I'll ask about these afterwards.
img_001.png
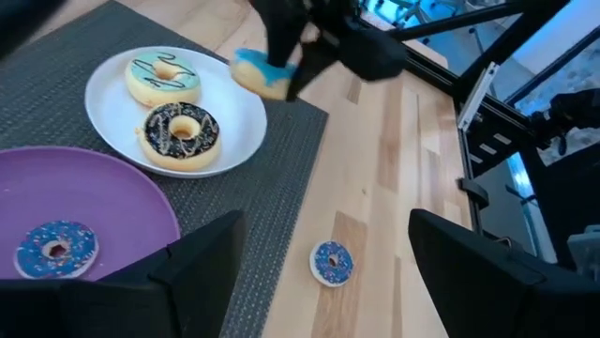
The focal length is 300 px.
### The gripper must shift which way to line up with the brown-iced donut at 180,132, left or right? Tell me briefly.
Confirmed: left.

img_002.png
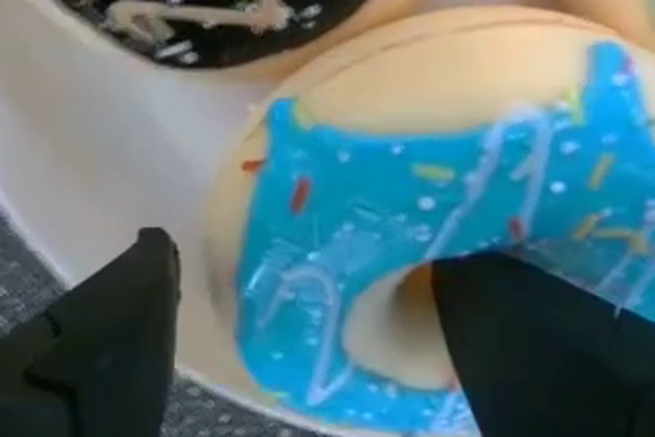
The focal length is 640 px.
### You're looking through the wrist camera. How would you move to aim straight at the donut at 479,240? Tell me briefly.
Roughly 21 mm right and 14 mm up.

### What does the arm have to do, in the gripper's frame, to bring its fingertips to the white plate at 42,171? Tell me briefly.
I'd say 49 mm left, 10 mm up and 13 mm forward.

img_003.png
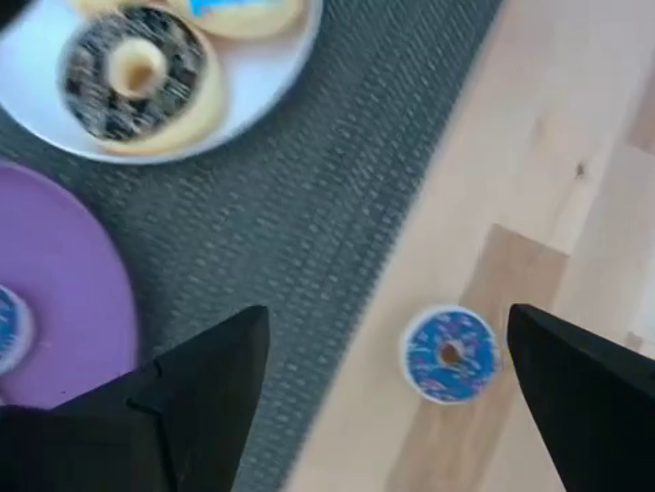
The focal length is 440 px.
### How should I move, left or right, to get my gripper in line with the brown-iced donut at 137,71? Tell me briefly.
Looks like left.

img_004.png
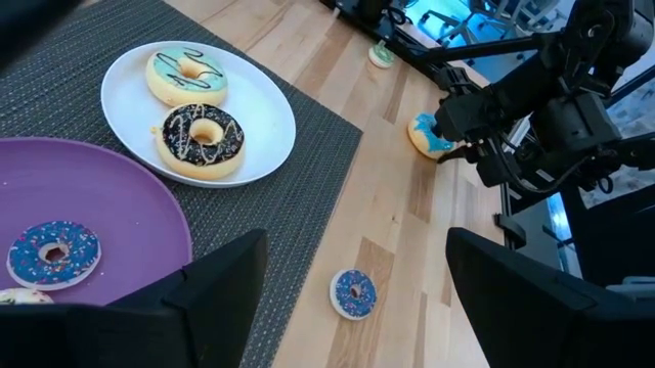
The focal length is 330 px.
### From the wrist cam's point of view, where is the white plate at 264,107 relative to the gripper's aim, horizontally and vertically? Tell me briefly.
92 mm left and 8 mm up in the gripper's frame.

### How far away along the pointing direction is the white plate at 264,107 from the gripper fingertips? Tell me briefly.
Looks like 325 mm.

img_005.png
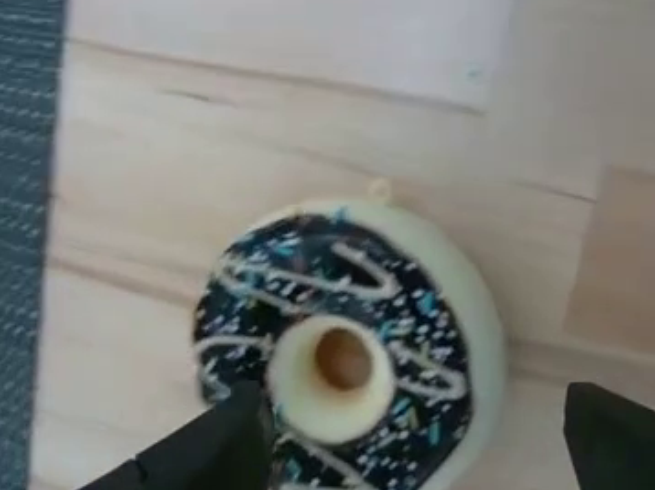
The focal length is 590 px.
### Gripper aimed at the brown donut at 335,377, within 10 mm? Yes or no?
no

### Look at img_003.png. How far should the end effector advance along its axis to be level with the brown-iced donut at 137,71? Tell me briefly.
145 mm in the pointing direction.

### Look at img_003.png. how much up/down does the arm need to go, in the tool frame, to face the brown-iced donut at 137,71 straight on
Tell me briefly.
Should be 65 mm up.

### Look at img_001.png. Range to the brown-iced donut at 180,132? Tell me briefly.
Somewhere near 326 mm.

